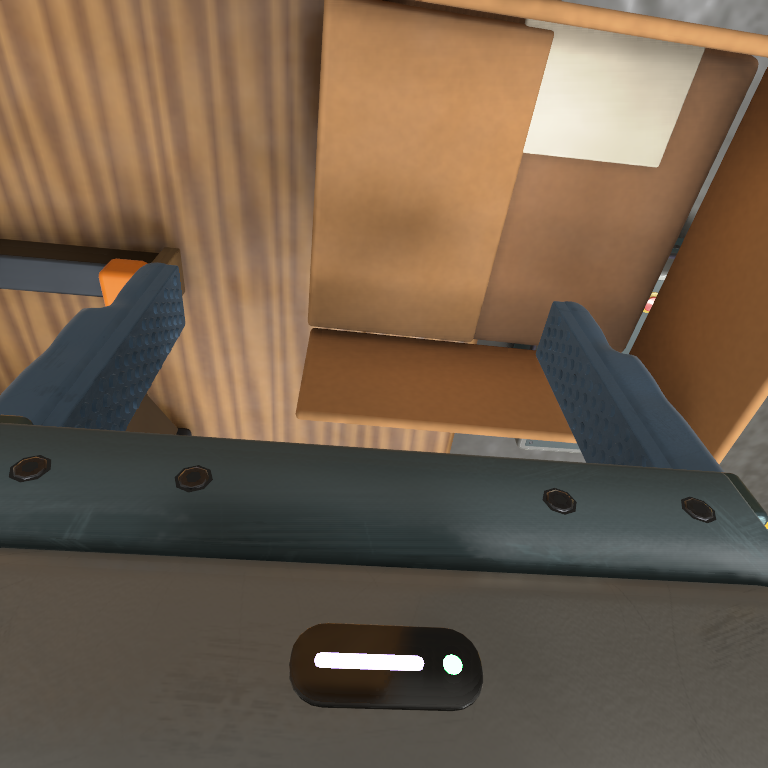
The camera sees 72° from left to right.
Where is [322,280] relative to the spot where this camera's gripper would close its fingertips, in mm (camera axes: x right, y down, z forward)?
(-33, -41, 160)

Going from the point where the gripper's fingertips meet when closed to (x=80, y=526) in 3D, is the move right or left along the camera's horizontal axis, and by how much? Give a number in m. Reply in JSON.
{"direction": "left", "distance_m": 0.031}

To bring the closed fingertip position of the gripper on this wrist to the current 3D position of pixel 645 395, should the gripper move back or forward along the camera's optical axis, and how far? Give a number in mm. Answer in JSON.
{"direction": "back", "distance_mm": 40}

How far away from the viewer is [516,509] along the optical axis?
72 millimetres

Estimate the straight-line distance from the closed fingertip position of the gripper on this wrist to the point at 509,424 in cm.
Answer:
15.5

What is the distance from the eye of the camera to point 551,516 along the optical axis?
7.2 cm

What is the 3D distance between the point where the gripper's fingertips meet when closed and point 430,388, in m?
0.151

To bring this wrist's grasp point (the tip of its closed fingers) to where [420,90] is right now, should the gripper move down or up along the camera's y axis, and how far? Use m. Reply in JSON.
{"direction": "up", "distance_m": 0.124}

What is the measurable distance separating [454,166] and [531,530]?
255mm

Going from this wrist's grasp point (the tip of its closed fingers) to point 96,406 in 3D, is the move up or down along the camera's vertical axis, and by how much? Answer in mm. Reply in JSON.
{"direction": "down", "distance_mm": 27}

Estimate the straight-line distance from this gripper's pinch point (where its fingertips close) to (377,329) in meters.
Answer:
0.181

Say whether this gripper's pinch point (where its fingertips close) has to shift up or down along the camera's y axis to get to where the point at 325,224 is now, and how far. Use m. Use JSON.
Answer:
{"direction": "up", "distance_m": 0.069}

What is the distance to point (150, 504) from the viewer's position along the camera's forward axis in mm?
66

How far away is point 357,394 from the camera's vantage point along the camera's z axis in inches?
11.59

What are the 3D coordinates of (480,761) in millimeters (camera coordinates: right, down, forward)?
(9, 33, 47)

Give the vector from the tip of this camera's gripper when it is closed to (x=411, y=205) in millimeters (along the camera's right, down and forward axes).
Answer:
(20, -78, 134)

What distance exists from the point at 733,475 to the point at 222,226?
495 mm

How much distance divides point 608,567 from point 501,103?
26.1cm

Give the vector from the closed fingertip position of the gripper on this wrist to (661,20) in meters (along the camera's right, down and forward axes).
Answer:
(0.099, -0.101, 0.016)

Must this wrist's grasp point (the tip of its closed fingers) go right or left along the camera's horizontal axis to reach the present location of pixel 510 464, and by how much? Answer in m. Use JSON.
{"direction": "right", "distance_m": 0.024}
